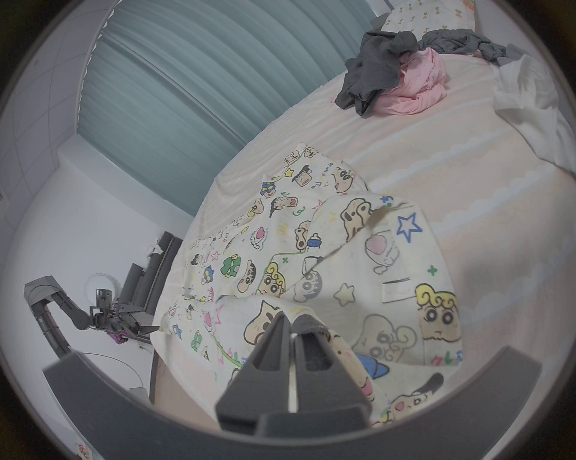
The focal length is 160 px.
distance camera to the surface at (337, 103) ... 13.6 inches
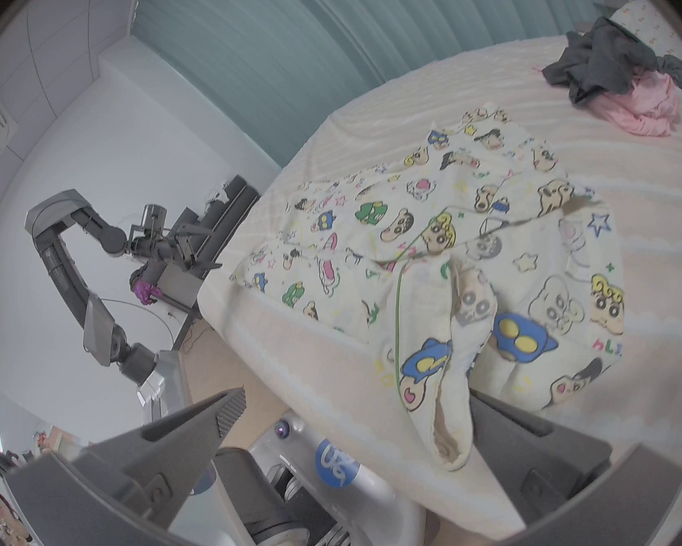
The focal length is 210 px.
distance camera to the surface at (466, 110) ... 13.5 inches
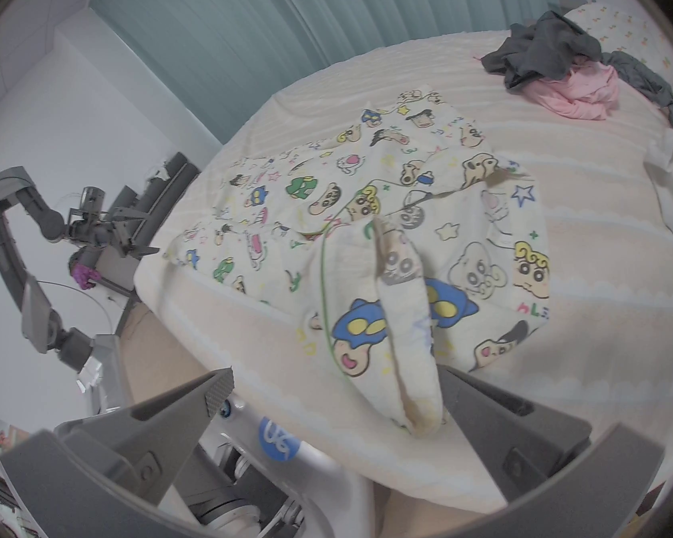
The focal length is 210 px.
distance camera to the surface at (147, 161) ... 58.0 inches
